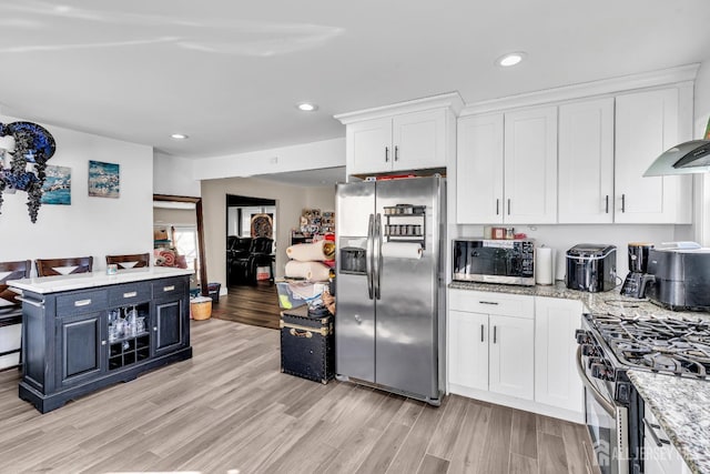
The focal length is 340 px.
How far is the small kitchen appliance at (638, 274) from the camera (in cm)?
225.0
